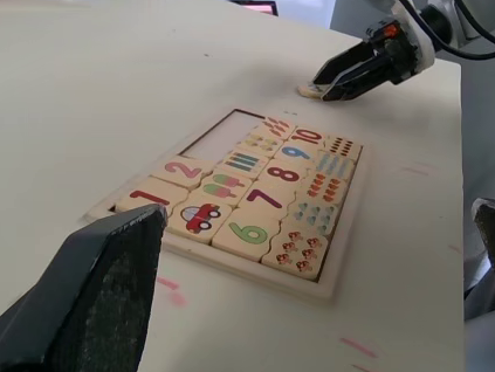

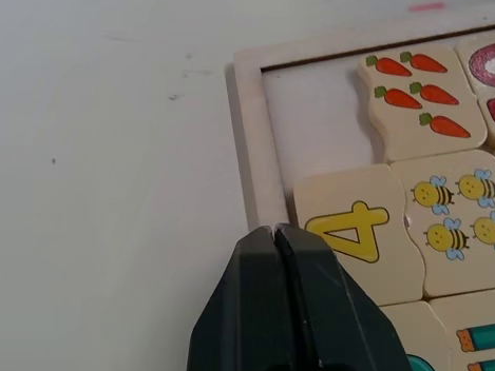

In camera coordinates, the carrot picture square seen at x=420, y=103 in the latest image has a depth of 12 cm.
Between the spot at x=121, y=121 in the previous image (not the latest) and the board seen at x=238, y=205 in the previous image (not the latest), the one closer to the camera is the board seen at x=238, y=205 in the previous image (not the latest).
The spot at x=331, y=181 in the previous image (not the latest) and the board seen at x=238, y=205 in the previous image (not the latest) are 8 cm apart.
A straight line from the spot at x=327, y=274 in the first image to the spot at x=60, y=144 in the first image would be 18 cm long.
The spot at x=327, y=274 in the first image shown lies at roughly 23 cm from the camera.
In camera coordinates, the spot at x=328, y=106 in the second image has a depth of 13 cm.
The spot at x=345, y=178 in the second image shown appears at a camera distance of 11 cm.
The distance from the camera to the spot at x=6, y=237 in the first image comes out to 21 cm.
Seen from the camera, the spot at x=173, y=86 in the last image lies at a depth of 13 cm.
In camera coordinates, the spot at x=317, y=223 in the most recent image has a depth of 11 cm.
